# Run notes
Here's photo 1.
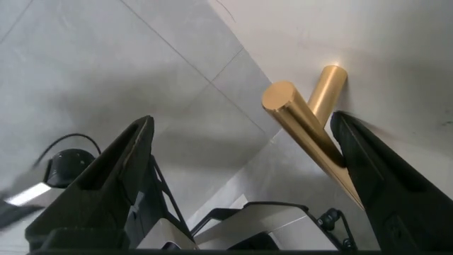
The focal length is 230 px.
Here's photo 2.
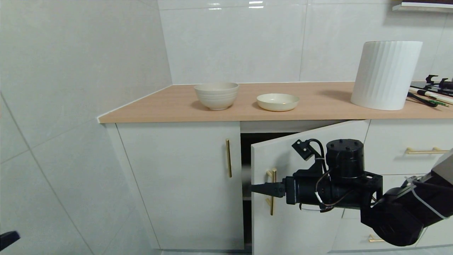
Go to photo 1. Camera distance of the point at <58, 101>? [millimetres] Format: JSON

{"estimate_mm": 552}

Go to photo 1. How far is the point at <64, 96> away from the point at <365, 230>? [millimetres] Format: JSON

{"estimate_mm": 850}

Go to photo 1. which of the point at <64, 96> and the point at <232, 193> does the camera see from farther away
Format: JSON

{"estimate": "point at <232, 193>"}

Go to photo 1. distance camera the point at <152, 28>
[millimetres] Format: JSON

{"estimate_mm": 530}

